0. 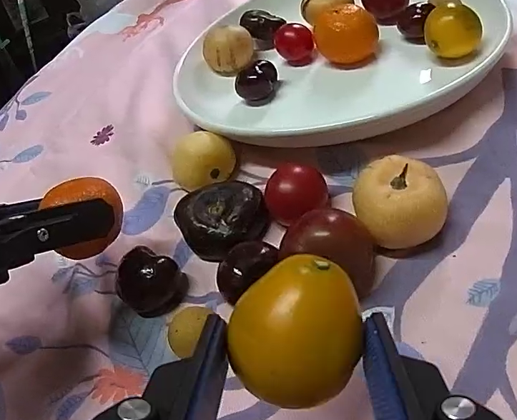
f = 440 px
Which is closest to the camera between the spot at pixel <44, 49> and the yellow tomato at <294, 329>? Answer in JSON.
{"answer": "yellow tomato at <294, 329>"}
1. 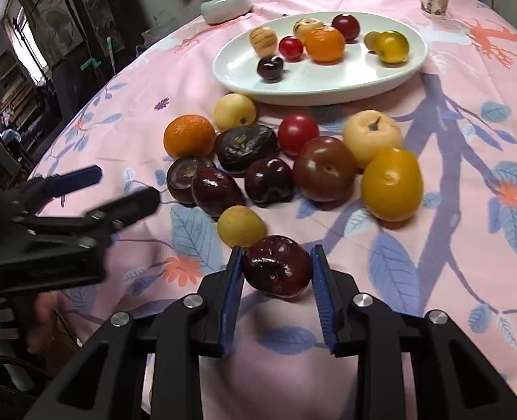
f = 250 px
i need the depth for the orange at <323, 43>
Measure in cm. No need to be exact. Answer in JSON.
{"answer_cm": 23}
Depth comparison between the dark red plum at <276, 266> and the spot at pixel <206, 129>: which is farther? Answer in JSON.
{"answer": "spot at pixel <206, 129>"}
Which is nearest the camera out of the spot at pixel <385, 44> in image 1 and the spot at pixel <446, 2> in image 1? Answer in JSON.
{"answer": "spot at pixel <385, 44> in image 1"}
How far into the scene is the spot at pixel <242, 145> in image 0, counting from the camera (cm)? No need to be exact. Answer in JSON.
{"answer_cm": 29}
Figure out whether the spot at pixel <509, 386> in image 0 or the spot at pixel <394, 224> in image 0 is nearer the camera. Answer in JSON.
{"answer": "spot at pixel <509, 386> in image 0"}
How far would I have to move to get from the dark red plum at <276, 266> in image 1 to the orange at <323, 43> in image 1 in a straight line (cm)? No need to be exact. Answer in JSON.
{"answer_cm": 24}
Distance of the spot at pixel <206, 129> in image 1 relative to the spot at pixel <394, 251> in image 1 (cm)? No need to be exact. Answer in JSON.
{"answer_cm": 17}
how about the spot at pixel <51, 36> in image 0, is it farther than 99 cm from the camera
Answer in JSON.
{"answer": true}
